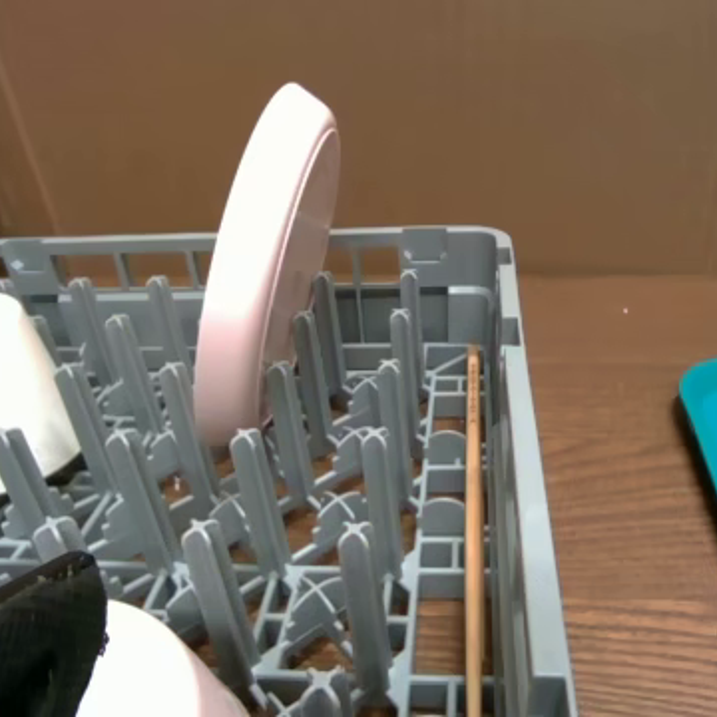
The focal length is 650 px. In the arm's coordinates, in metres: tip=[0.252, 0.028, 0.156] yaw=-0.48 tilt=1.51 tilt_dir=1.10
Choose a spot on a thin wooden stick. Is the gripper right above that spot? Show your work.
Thin wooden stick: at (471, 520)
Going straight down, the gripper lands: below the image
Offset right in the image ~ 0.020 m
Offset up in the image ~ 0.155 m
Image right, in the arm's axes = (cos(yaw), sin(yaw)) = (cos(-0.48), sin(-0.48)) = (0.887, -0.462)
Image up, in the arm's axes = (-sin(yaw), cos(yaw)) = (0.462, 0.887)
Move = offset right * image right + offset up * image up = 0.020 * (0.887, -0.462) + 0.155 * (0.462, 0.887) = (0.089, 0.128) m
Goal = tip + move = (0.252, 0.028) + (0.089, 0.128) = (0.341, 0.156) m
Distance to move = sqrt(0.089**2 + 0.128**2) = 0.156 m
Lined up (within 0.02 m)? 0.156 >= 0.02, so no
